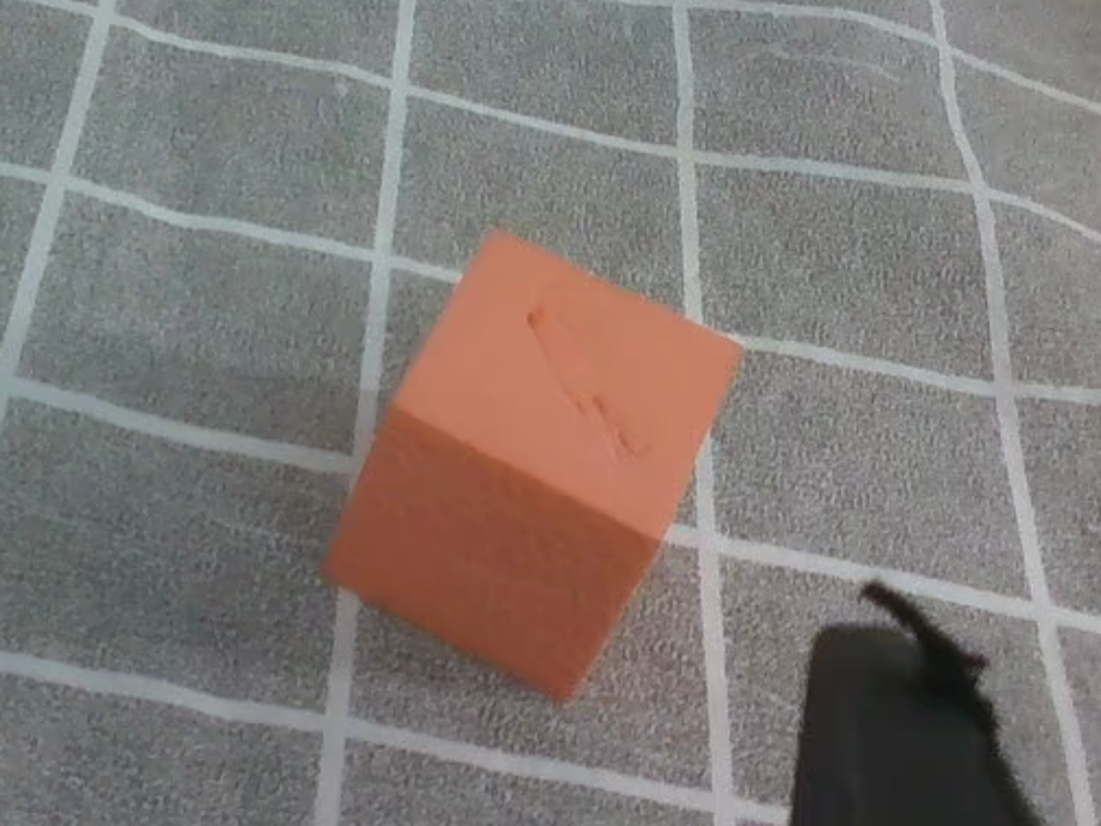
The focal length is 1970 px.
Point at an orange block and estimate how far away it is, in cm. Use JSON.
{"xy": [549, 418], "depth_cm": 22.0}
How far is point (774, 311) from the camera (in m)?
0.294
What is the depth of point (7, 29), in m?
0.295
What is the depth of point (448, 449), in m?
0.216
